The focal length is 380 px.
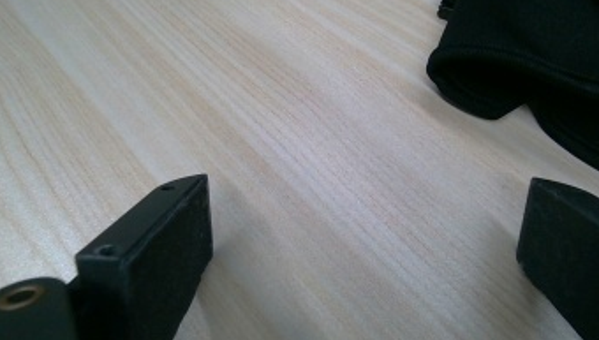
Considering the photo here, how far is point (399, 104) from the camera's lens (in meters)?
0.124

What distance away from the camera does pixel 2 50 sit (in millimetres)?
146

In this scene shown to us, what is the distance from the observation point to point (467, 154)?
114 mm

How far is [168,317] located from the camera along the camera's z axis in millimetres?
71

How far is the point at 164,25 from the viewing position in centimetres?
14.8

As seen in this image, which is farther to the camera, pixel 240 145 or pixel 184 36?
pixel 184 36

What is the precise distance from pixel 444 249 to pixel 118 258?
7.9cm

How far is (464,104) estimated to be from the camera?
0.120 m

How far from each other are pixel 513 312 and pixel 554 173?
0.045m

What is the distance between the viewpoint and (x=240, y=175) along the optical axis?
115 mm

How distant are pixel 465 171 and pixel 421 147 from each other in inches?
0.59

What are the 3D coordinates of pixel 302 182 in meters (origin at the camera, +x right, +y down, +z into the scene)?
(0.001, 0.004, 0.113)

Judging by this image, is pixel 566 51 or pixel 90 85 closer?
pixel 566 51

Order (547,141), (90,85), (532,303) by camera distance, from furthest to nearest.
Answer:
1. (90,85)
2. (547,141)
3. (532,303)

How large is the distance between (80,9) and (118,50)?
0.030m

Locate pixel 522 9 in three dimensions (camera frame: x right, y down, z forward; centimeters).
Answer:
(7.2, -5.2, 11.7)

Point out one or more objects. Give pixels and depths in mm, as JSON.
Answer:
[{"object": "black glove", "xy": [589, 43], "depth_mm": 106}]

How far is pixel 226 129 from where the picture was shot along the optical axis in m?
0.123
